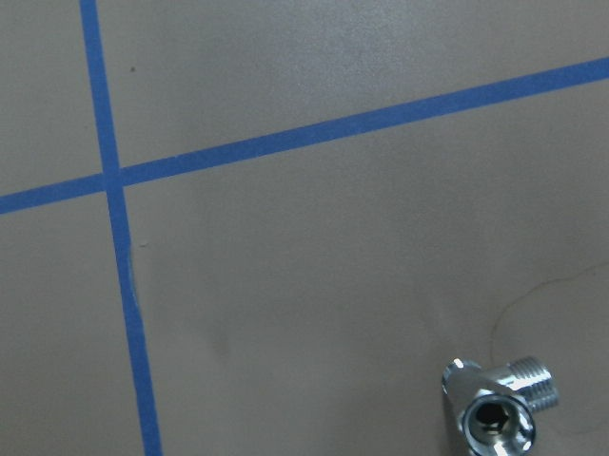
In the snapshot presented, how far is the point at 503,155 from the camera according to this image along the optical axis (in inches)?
8.37

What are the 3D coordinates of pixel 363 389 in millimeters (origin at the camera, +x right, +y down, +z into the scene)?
(29, 80, 215)

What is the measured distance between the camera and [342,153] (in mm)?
222

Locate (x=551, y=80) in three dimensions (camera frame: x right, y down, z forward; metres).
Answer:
(0.119, -0.071, 0.212)

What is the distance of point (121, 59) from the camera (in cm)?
24.0

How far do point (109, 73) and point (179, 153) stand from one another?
61 millimetres

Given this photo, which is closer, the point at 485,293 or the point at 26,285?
the point at 485,293

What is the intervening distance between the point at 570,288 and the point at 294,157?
14.7 centimetres

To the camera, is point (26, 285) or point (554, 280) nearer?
point (554, 280)

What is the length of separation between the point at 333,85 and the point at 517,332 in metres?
0.151

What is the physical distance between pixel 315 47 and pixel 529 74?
0.106 meters

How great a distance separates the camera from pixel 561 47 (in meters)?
0.212

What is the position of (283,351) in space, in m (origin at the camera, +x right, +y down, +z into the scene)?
(-0.011, 0.063, 0.221)

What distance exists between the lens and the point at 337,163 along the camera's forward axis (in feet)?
0.730

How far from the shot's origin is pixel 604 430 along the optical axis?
20.1 centimetres

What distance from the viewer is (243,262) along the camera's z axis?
22.6 cm

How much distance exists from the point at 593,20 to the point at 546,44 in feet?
0.080

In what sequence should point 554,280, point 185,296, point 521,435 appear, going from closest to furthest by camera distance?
point 521,435
point 554,280
point 185,296

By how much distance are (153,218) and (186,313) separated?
2.10 inches

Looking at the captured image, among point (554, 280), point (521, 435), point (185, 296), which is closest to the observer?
point (521, 435)

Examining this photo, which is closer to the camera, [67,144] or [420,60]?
[420,60]

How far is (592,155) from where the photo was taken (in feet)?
0.681

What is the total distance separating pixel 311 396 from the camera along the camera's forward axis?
0.218 metres
